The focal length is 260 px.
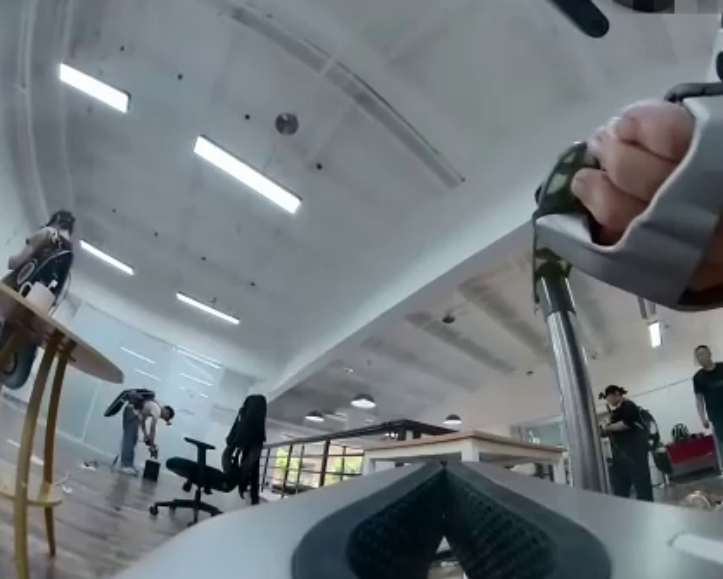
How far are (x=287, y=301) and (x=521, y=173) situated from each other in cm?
1340.2

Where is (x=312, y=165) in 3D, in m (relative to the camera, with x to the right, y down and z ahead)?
(-1.882, -4.401, 9.502)

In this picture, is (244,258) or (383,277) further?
(244,258)

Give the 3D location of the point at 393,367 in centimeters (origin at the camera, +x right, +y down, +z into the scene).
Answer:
(221.4, 576.7, 1886.5)

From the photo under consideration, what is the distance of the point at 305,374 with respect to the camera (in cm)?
1292.6

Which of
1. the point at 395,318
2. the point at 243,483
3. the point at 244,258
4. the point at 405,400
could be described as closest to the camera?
the point at 243,483

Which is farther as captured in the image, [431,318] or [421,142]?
[431,318]

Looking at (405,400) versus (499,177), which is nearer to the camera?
(499,177)

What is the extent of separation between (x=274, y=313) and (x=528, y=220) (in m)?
15.26

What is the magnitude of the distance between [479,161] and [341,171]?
4.71m

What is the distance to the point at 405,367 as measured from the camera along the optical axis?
18.79 meters

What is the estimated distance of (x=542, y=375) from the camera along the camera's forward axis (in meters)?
14.62

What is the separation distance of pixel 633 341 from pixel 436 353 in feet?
45.65

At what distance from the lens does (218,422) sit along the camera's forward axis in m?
15.05

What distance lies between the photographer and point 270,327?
58.235 ft

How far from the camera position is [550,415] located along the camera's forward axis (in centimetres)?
1260.6

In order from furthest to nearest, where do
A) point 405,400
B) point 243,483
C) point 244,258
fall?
point 405,400 → point 244,258 → point 243,483

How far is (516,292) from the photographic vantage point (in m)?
11.29

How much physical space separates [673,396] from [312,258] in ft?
71.84

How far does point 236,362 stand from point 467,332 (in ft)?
47.56

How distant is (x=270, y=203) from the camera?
36.397 ft

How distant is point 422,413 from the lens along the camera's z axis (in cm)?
2175.9

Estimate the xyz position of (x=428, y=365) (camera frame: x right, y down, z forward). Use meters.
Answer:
(4.715, 5.555, 18.092)
